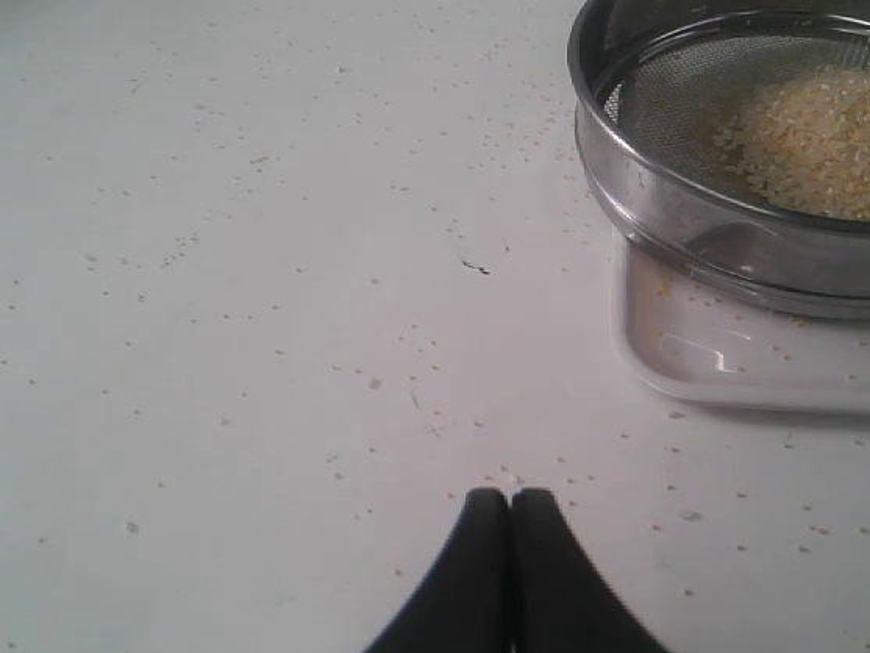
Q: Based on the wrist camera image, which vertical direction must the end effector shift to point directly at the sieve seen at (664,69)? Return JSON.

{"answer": "up"}

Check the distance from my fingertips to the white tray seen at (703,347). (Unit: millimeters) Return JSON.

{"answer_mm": 181}

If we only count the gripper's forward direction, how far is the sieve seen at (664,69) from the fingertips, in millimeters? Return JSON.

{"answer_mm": 294}

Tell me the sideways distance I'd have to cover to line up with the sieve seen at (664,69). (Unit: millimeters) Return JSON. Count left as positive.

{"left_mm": -79}

